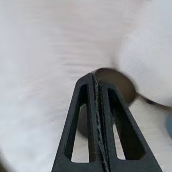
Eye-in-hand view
[INFO] more distant: the spot at pixel x=23, y=52 or the spot at pixel x=114, y=41: the spot at pixel x=114, y=41
[INFO] the spot at pixel x=146, y=81 distance from lens: 56.3 cm
[INFO] the spot at pixel x=145, y=21 distance from viewpoint: 55.1 cm
[INFO] range the spot at pixel x=114, y=41 to the spot at pixel x=153, y=13: 21.5 cm
[INFO] depth reading for the spot at pixel x=24, y=81: 51.2 cm
[INFO] the spot at pixel x=145, y=21 ↔ the spot at pixel x=146, y=81 distance: 12.4 cm
[INFO] measured depth of the spot at pixel x=153, y=13: 52.9 cm
[INFO] depth to the spot at pixel x=50, y=103: 49.4 cm
